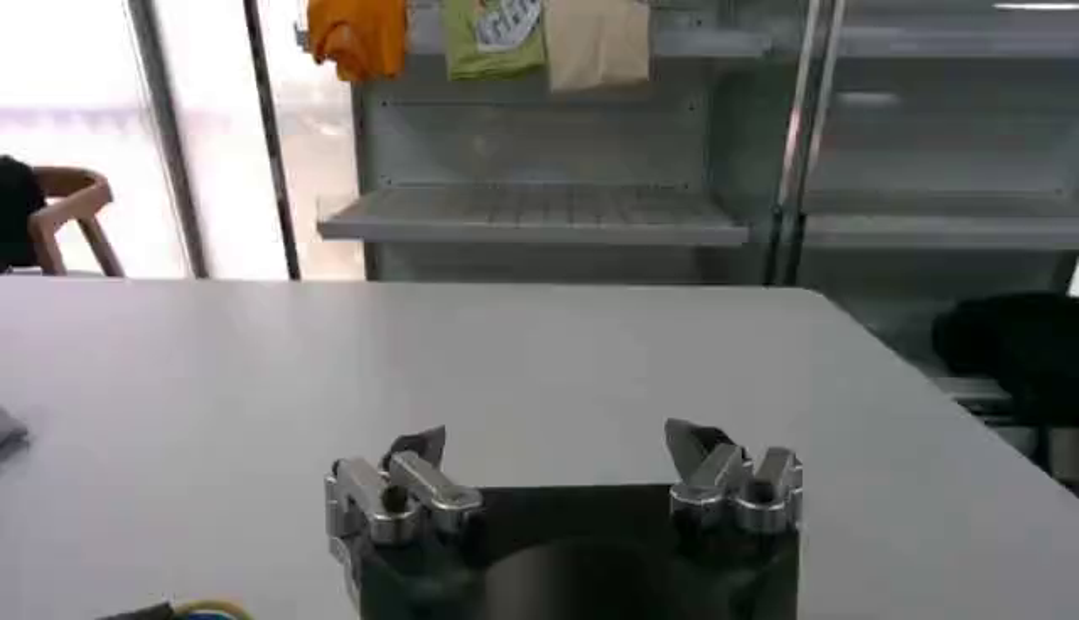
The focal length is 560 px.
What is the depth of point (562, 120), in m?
1.443
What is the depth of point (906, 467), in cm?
34.2
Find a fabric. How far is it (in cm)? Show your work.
Location: (597, 29)
Edge pixels: (547, 46), (648, 46)
Apparent span = 648 - 547 = 101 px
Actual span: about 18.8 cm
Depth = focal length * actual span / apparent span = 560 * 18.8 / 101 = 104.2 cm
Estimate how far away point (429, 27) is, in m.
1.069
